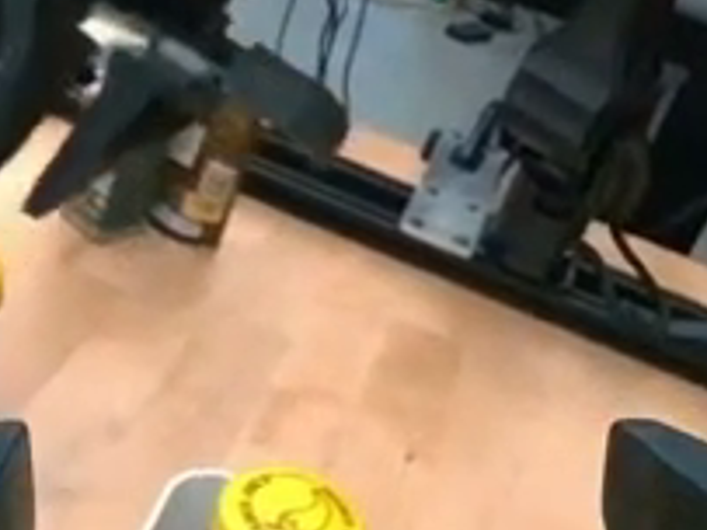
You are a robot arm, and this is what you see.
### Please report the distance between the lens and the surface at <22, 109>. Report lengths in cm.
Its depth is about 41.4 cm.

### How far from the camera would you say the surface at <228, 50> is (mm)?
Depth: 404 mm.

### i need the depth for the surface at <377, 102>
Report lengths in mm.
That's 2795 mm.

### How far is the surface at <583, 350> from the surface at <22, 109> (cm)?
The distance is about 42.6 cm.

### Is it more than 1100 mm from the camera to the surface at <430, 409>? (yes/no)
no

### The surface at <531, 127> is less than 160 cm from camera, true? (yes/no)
yes

